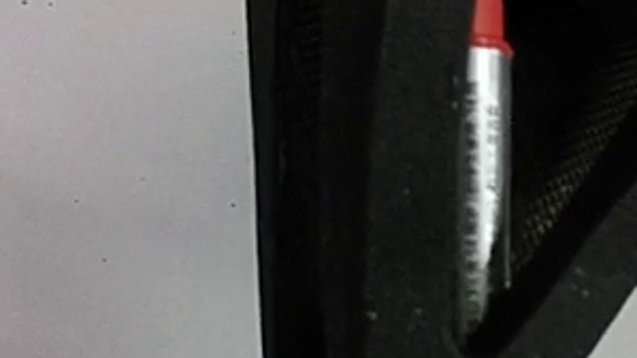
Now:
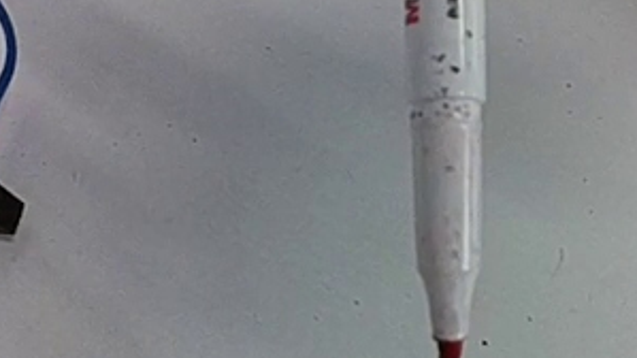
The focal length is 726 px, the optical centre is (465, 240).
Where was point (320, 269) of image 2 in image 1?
out of view
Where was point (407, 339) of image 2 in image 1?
out of view
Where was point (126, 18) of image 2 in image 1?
out of view
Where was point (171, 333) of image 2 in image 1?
out of view
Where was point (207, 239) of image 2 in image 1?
out of view
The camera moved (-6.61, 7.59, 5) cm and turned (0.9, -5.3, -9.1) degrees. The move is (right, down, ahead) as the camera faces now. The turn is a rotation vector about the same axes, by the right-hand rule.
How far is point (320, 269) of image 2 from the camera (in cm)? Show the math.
In image 1: out of view, so can't triangulate
Depth ≈ 26.2 cm
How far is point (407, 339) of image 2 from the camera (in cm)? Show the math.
In image 1: out of view, so can't triangulate
Depth ≈ 25.7 cm
